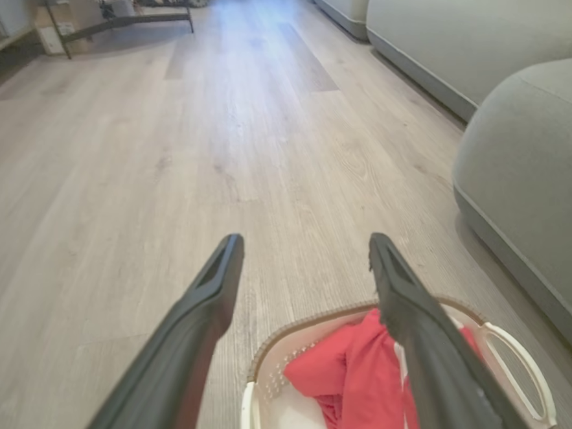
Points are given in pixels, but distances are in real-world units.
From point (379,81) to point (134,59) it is 129 centimetres.
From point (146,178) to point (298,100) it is 63 centimetres.
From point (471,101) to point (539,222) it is 58 centimetres.
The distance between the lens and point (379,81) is 130 centimetres.
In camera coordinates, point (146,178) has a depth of 91 centimetres.
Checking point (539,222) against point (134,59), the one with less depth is point (539,222).
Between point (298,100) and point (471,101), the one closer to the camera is point (471,101).
